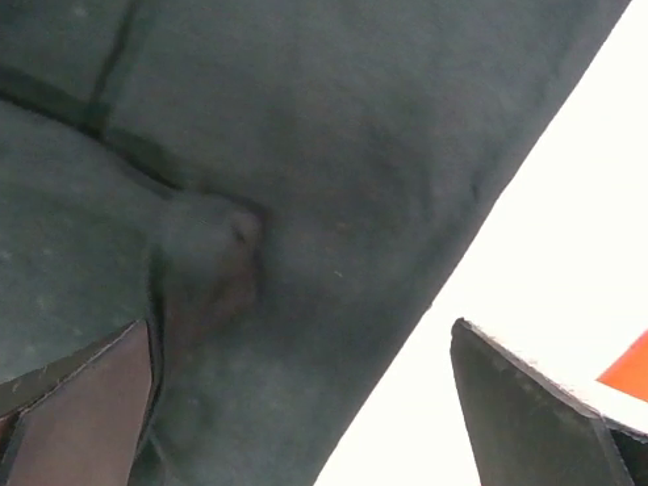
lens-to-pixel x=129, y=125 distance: 6.1 inches.
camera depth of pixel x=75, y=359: 4.2 inches.
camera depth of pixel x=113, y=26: 5.7 inches.
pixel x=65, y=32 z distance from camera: 5.6 inches.
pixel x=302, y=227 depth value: 7.2 inches.
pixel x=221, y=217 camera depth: 6.7 inches.
